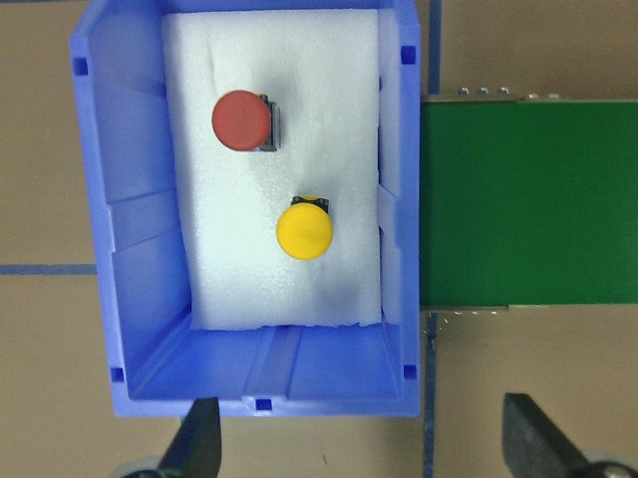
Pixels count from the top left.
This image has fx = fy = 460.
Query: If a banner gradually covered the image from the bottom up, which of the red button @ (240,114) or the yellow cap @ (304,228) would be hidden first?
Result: The yellow cap
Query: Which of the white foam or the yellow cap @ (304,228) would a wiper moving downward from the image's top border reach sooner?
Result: The white foam
